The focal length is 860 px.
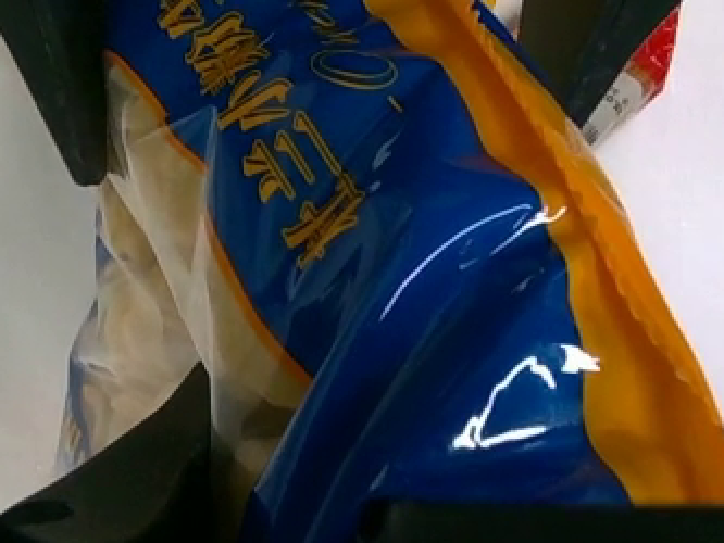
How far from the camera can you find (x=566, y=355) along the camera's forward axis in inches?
3.32

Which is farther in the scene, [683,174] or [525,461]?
[683,174]

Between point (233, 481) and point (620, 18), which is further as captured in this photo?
point (620, 18)

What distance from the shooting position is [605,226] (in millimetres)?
90

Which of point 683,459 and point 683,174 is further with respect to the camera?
point 683,174

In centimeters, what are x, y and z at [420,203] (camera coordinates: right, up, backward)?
(0.6, 0.7, -8.9)

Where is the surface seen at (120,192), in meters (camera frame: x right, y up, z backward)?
(-0.040, 0.013, -0.141)

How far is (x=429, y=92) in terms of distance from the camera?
0.099 metres

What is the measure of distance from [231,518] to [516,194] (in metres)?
0.048

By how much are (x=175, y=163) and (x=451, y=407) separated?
5.7 cm

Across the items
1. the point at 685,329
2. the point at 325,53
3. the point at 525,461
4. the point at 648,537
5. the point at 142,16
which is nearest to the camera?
the point at 648,537

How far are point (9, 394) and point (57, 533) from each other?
0.279 metres

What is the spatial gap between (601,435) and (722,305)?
1.406ft

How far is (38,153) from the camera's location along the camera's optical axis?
32.5cm

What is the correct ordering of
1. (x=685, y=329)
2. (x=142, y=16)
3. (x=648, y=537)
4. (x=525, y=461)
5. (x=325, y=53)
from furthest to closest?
(x=685, y=329)
(x=142, y=16)
(x=325, y=53)
(x=525, y=461)
(x=648, y=537)

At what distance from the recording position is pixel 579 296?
0.086 metres

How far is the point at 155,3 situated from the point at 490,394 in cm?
8.3

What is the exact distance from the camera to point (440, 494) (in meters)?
0.080

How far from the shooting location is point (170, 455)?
9.1 cm

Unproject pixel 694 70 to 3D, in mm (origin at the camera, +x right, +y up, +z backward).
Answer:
(181, 110, -470)

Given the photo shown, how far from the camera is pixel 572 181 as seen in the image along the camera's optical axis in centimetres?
9.1

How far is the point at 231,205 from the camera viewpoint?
10.3 cm
